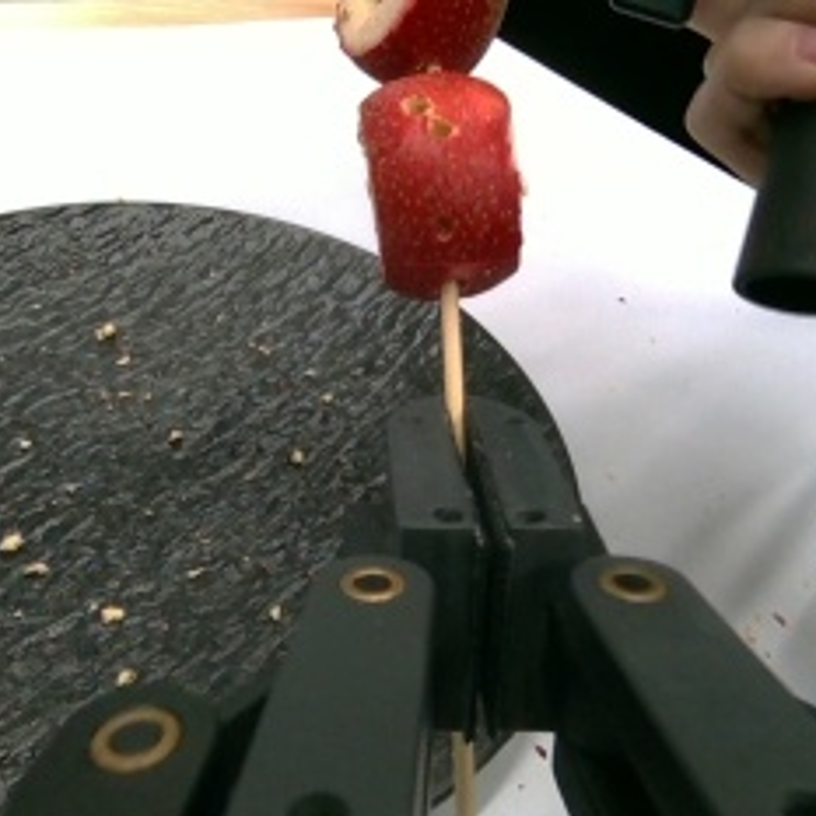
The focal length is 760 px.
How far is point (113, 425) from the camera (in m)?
0.20
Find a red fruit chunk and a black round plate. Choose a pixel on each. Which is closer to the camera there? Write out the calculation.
Red fruit chunk: pixel (404, 36), depth ~ 10.5 cm
Black round plate: pixel (166, 446), depth ~ 20.2 cm
Compare the depths: 10.5 < 20.2
Closer: red fruit chunk
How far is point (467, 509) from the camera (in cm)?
8.2
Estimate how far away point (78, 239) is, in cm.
24.1
